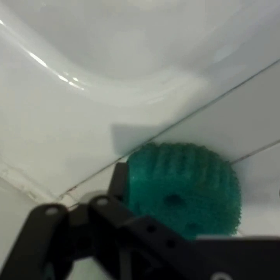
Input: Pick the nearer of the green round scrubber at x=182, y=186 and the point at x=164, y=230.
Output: point at x=164, y=230
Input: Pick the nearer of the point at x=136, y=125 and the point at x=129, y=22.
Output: point at x=129, y=22
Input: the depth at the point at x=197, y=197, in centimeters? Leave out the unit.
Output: 19.2
